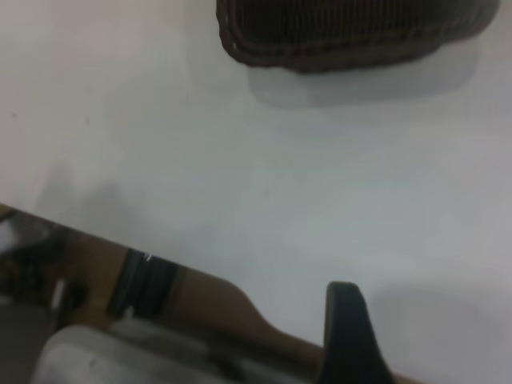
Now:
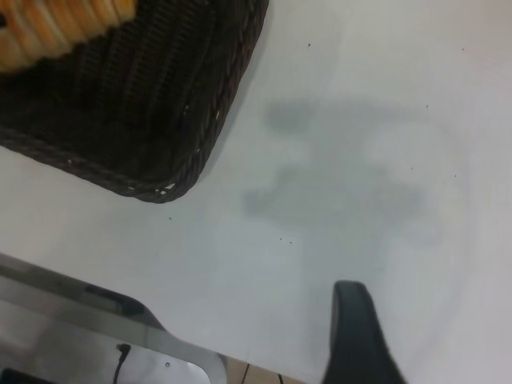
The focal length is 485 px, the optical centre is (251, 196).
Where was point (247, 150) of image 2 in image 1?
[346, 114]
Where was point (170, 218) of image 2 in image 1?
[266, 192]
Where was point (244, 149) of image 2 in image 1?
[342, 113]
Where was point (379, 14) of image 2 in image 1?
out of view
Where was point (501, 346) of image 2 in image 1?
out of view
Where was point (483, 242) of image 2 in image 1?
out of view
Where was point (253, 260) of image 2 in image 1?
[360, 233]
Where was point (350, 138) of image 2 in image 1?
[461, 89]
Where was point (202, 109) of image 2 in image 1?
[294, 33]
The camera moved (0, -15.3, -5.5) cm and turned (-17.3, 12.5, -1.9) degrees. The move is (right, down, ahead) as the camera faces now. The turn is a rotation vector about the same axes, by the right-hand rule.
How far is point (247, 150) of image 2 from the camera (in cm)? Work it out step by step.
Match in image 1: (346, 114)
Lens distortion: small
With the camera's turn undone = (346, 114) rotated by (17.3, -12.5, 1.9) degrees = (248, -45)
Disparity in y = -45 - 150 = -195 px
Pixels from centre = -45 - 196 = -241 px
Depth = (focal length * move down - pixels from centre * move ahead) / disparity = (485 * (-15.3) - (-241) * (-5.5)) / (-195) = (-7420.5 - 1325.5) / (-195) = -8746 / (-195) = 44.9 cm
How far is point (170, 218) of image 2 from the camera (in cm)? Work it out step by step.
Match in image 1: (266, 192)
Lens distortion: small
With the camera's turn undone = (266, 192) rotated by (17.3, -12.5, 1.9) degrees = (159, 37)
Disparity in y = 37 - 218 = -181 px
Pixels from centre = 37 - 196 = -159 px
Depth = (focal length * move down - pixels from centre * move ahead) / disparity = (485 * (-15.3) - (-159) * (-5.5)) / (-181) = (-7420.5 - 874.5) / (-181) = -8295 / (-181) = 45.8 cm
